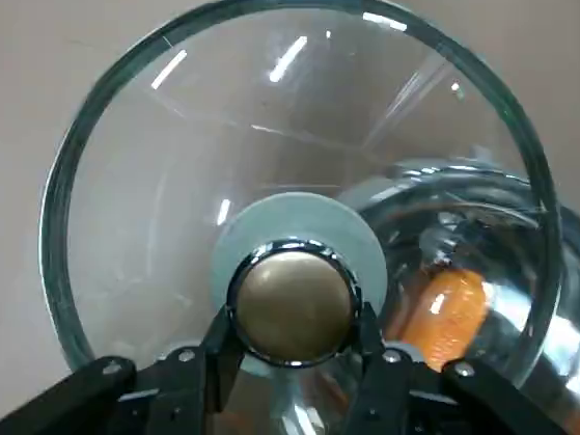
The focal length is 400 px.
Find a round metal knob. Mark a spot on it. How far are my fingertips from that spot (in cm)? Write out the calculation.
Where the fingertips would meet: at (300, 322), depth ≈ 15.6 cm
Round metal knob: at (293, 307), depth ≈ 13.1 cm
Ahead = object depth − fingertip depth = 13.1 − 15.6 = -2.5 cm
Right of the fingertips ≈ -0.1 cm
Down from the fingertips ≈ -1.3 cm
Distance = √(ahead² + right² + down²) = √((-2.5)² + (-0.1)² + (-1.3)²) = 2.8 cm
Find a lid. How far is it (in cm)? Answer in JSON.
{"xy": [268, 92], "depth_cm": 36.0}
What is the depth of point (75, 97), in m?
0.37
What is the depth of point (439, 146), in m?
0.36
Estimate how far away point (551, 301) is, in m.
0.19
